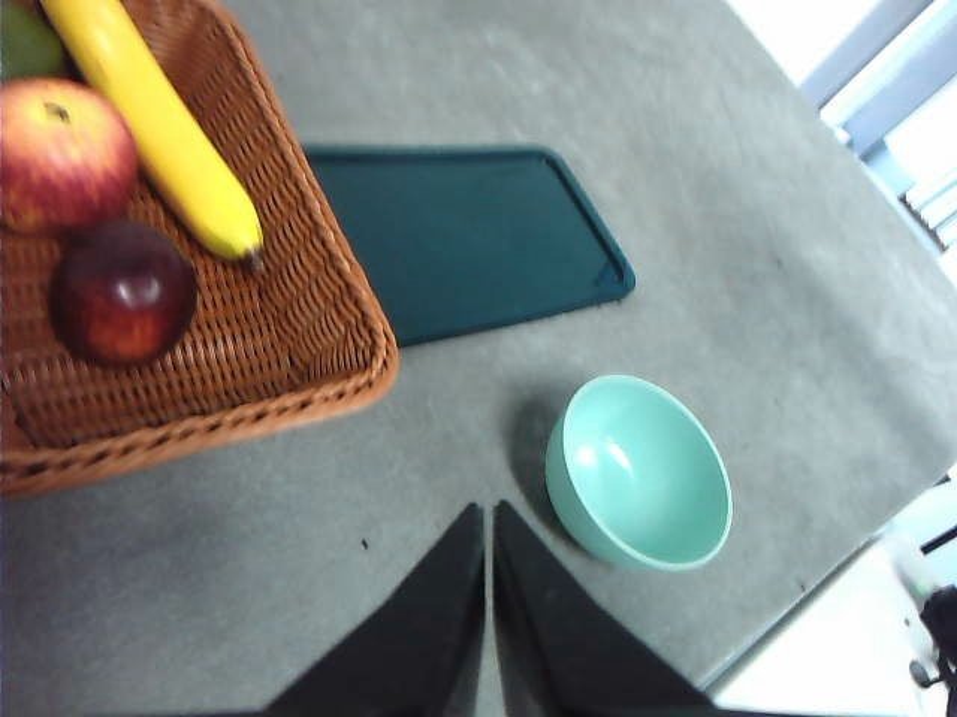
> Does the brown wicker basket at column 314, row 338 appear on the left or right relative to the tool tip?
left
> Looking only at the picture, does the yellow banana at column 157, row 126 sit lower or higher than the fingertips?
higher
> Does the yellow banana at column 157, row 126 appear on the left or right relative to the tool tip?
left
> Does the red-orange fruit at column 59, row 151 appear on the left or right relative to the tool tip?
left
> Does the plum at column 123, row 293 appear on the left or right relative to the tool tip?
left
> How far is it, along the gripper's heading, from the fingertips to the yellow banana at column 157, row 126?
about 276mm
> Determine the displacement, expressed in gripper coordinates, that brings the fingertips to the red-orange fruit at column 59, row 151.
left 191mm, up 52mm, forward 209mm
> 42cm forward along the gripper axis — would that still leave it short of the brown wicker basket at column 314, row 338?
no
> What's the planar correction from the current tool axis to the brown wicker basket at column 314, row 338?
left 95mm, down 46mm
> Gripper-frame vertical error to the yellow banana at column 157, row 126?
up 60mm
